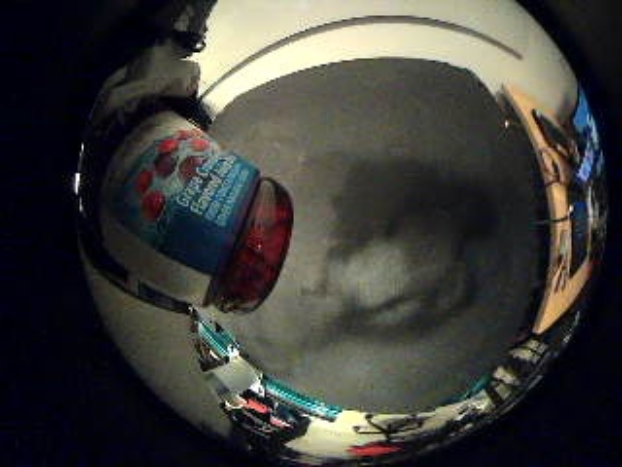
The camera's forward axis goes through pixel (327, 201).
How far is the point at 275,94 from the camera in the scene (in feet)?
1.419

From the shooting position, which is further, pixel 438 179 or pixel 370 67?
pixel 370 67

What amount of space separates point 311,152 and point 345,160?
0.070 metres

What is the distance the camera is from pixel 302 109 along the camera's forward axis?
34.2cm

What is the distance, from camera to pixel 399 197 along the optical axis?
20.5 centimetres

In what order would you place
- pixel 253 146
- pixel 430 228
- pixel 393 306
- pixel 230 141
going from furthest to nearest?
pixel 230 141 → pixel 253 146 → pixel 430 228 → pixel 393 306

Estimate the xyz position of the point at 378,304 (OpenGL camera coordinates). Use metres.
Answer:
(0.055, -0.138, -0.162)

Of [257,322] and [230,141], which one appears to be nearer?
[257,322]

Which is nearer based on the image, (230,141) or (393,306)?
(393,306)

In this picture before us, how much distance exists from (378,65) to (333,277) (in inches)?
23.01

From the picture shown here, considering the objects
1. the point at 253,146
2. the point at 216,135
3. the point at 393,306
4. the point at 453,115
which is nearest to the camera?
the point at 393,306

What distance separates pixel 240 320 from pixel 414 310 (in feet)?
0.966

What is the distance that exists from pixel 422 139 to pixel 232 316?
0.486 m

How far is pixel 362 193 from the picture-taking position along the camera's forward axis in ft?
0.727

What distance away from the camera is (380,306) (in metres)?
0.160

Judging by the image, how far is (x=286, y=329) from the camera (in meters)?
0.171

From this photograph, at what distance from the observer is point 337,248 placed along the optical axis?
0.663ft

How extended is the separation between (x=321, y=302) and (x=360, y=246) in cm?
9.7

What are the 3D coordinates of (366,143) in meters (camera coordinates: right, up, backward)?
(0.056, 0.098, -0.254)

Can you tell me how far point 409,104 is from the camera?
26.6 centimetres

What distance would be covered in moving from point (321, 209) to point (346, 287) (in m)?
0.119

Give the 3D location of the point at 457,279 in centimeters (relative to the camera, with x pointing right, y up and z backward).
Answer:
(16.2, -10.8, -14.3)

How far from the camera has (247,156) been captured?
1.080ft
